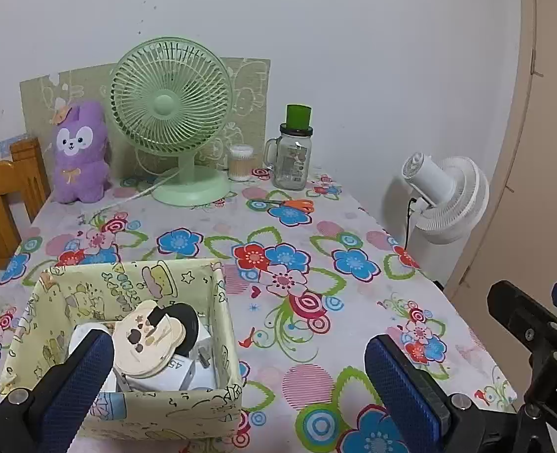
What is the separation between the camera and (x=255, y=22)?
1.910ft

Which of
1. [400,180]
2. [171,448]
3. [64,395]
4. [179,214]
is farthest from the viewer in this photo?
[400,180]

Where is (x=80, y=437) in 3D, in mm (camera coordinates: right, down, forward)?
(-183, 203, 191)

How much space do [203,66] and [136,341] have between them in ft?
1.31

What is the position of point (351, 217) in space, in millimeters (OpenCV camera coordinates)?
(150, -20, 613)

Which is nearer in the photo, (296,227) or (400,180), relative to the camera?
(296,227)

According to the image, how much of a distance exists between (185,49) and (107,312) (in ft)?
1.29

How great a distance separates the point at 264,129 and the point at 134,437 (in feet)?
2.28

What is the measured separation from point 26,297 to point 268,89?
662 millimetres

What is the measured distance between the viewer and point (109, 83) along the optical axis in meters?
0.41

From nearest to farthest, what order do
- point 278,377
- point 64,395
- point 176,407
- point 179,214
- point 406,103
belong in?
point 64,395 < point 176,407 < point 278,377 < point 179,214 < point 406,103

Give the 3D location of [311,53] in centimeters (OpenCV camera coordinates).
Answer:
(9.4, -42.6, 66.3)

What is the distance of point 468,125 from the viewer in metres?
0.94

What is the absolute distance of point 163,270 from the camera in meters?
0.29

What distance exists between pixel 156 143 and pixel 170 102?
84 mm

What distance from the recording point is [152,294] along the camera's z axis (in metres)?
0.30

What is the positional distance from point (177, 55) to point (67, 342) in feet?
1.42

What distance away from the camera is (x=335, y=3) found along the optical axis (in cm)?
60.0

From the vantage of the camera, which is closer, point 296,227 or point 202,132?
point 202,132

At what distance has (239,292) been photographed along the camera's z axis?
0.40 metres

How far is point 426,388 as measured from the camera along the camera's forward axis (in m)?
0.07

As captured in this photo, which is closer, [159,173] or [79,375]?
[79,375]

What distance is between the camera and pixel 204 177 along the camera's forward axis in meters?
0.65
